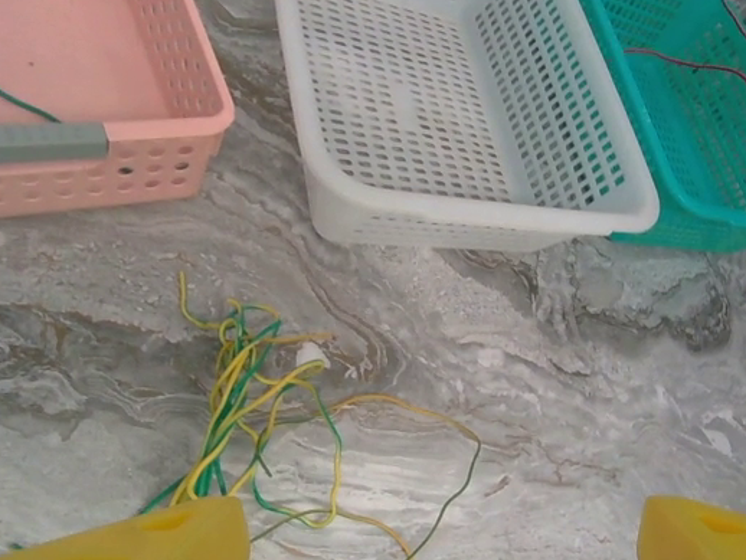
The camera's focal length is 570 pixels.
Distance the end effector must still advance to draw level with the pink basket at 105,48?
33.8 centimetres
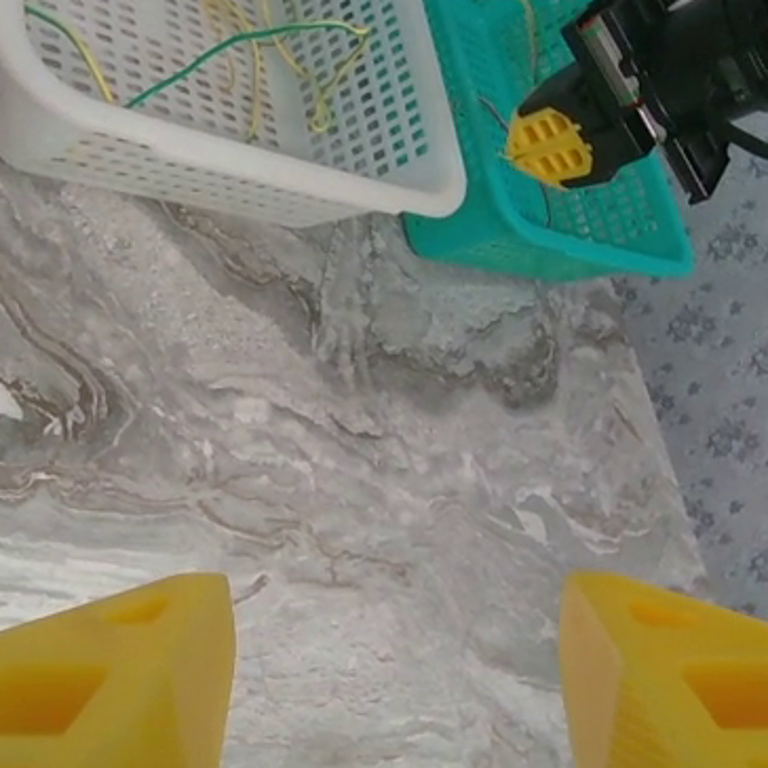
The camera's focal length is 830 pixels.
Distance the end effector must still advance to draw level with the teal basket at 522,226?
40.5 centimetres
